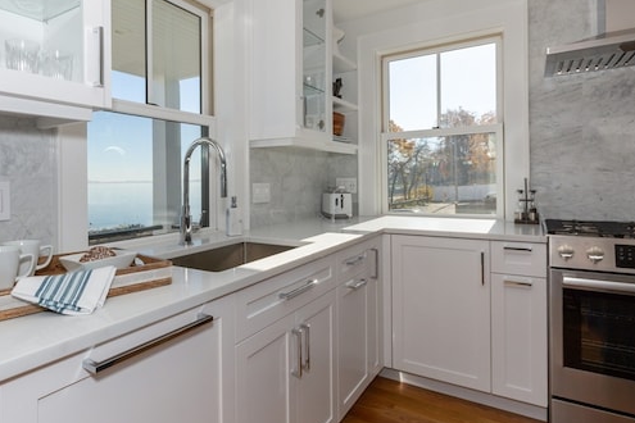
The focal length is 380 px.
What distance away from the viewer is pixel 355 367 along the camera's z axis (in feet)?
6.15

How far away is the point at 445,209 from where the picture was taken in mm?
2651

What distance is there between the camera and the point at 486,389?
76.4 inches

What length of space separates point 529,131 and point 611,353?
1.29 m

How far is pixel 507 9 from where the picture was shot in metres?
2.30

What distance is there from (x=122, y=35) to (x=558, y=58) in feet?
6.64

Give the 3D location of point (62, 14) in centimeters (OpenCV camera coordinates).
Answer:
(-74, -57, 111)

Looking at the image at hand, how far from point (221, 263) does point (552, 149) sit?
2.00m

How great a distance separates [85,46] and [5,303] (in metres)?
0.71

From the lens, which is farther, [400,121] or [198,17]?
[400,121]

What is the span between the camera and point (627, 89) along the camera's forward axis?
2011 millimetres

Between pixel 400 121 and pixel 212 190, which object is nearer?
pixel 212 190

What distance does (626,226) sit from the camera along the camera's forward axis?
1864mm

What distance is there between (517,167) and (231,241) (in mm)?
1776

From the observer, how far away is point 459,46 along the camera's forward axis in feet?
8.39

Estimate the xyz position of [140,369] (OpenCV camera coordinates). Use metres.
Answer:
(-0.40, 0.36, 0.88)

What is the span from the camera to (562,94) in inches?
85.7

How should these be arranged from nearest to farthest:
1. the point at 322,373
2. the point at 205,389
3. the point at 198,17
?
the point at 205,389 < the point at 322,373 < the point at 198,17

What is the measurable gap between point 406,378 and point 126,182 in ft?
5.98

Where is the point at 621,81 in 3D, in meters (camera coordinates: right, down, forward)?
(1.67, -0.72, 2.02)

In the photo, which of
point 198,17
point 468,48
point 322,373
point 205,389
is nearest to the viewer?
point 205,389

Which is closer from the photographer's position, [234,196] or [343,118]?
[234,196]

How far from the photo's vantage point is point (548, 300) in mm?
1737
